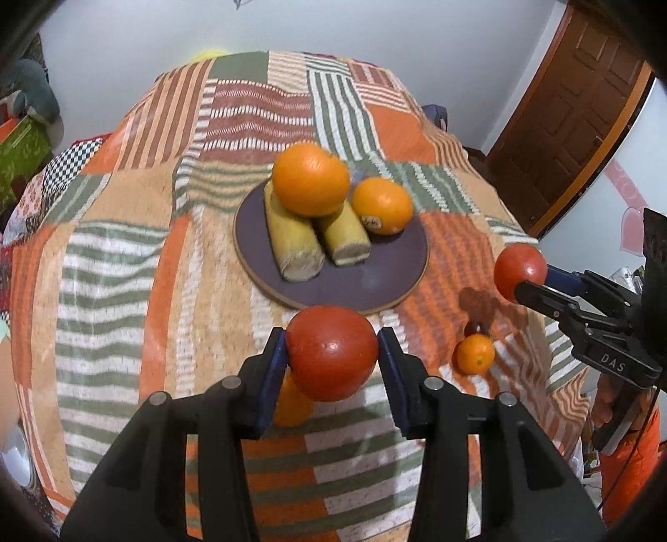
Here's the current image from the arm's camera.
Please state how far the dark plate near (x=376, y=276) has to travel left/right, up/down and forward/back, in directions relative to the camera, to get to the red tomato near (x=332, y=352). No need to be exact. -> 4 cm left; 3 cm down; 14 cm back
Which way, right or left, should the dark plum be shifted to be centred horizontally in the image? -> left
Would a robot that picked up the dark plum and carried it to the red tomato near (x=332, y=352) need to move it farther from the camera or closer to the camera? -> closer
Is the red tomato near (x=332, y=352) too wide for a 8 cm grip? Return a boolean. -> false
